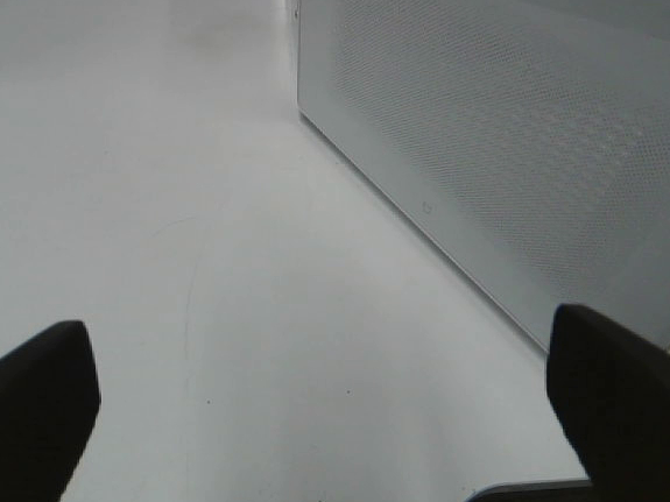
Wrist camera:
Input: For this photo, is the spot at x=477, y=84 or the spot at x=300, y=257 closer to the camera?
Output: spot at x=477, y=84
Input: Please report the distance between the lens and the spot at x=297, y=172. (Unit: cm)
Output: 50
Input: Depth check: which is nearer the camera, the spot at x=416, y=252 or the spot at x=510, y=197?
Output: spot at x=510, y=197
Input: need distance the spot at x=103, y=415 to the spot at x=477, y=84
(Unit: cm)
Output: 30
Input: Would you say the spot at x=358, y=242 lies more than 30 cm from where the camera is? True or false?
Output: True
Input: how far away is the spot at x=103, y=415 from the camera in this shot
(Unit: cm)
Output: 36
